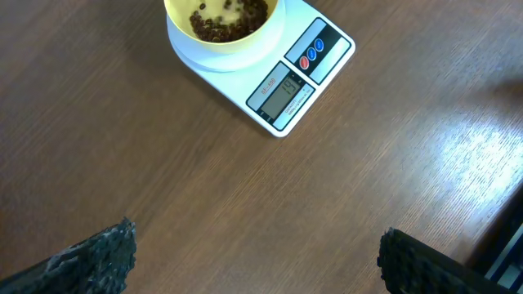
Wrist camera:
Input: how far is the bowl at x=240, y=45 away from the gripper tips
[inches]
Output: 9.0 inches
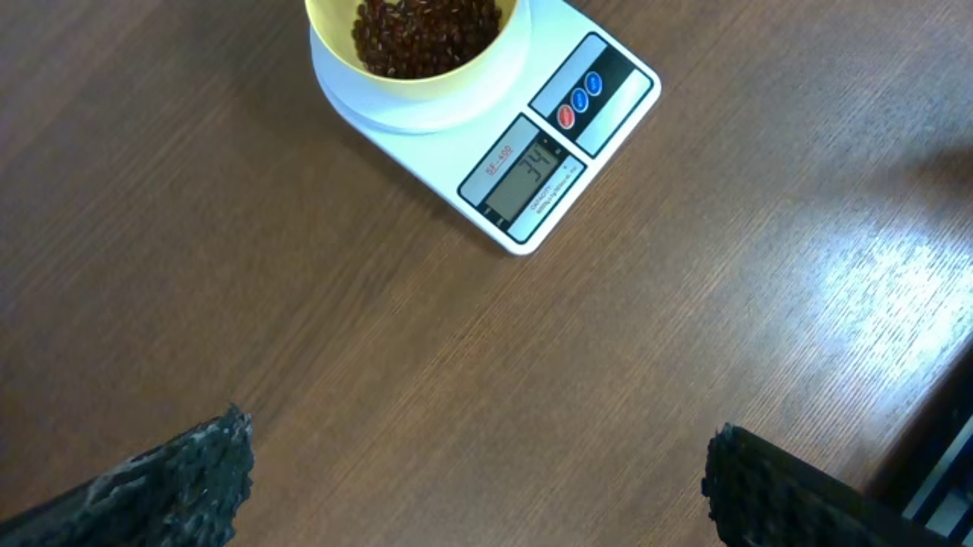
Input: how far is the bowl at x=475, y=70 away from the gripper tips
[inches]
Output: 9.2 inches
